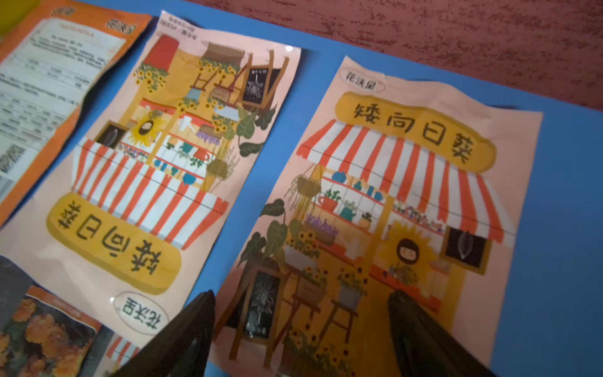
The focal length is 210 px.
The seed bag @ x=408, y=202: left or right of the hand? Right, that's it.
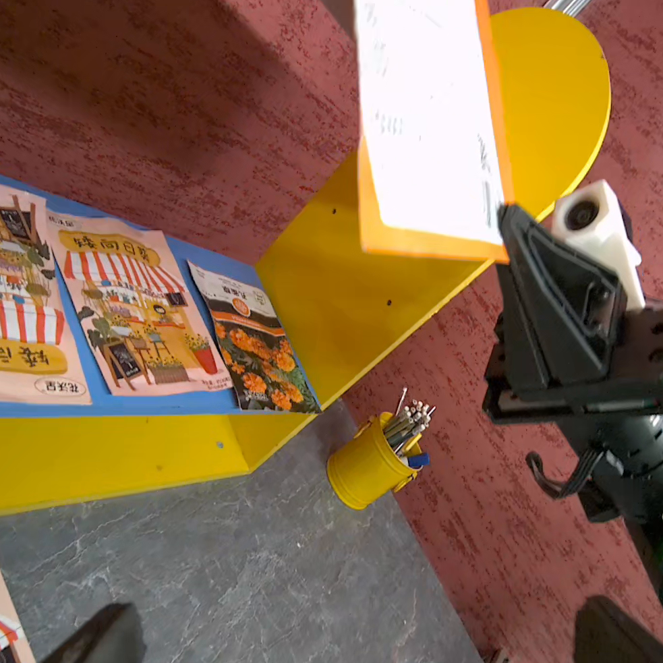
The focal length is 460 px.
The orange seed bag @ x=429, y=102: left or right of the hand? Right, that's it.
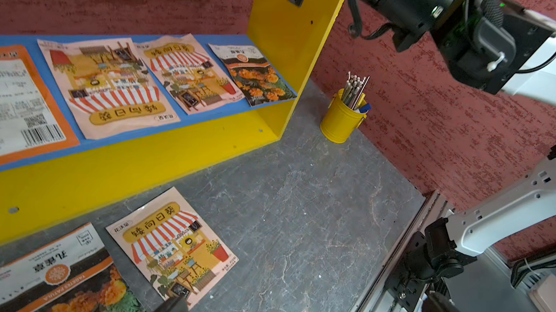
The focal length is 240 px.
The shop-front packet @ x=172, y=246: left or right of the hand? Left, that's it.
